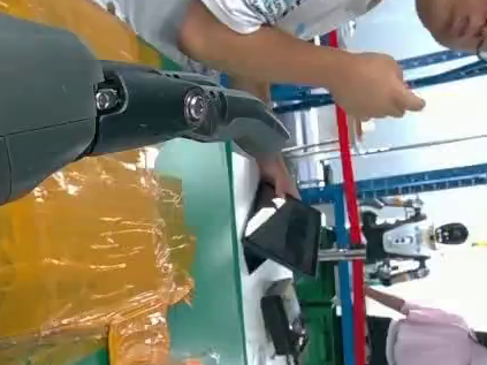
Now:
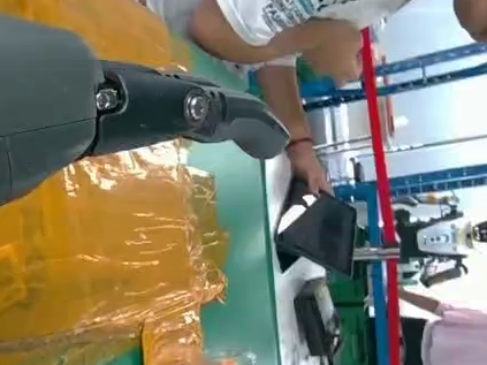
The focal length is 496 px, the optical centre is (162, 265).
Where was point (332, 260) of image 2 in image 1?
[297, 262]
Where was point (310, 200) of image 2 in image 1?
[279, 203]
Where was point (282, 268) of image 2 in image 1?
[249, 270]
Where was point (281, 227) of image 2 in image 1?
[248, 230]
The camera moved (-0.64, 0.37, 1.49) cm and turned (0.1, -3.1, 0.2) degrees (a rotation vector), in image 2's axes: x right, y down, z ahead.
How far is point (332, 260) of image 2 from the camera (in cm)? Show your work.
In image 1: (297, 262)
Lens distortion: small
Corrected for the turn = (297, 262) rotated by (-0.1, 3.1, -0.2) degrees = (326, 262)
Shift in x = 326 − 332 = -6 px, too small to triangulate
Depth by eye ≈ 89.2 cm
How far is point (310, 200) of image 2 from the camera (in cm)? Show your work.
In image 1: (279, 203)
Lens distortion: small
Corrected for the turn = (279, 203) rotated by (-0.1, 3.1, -0.2) degrees = (307, 203)
Shift in x = 307 − 310 = -3 px, too small to triangulate
Depth by eye ≈ 92.1 cm
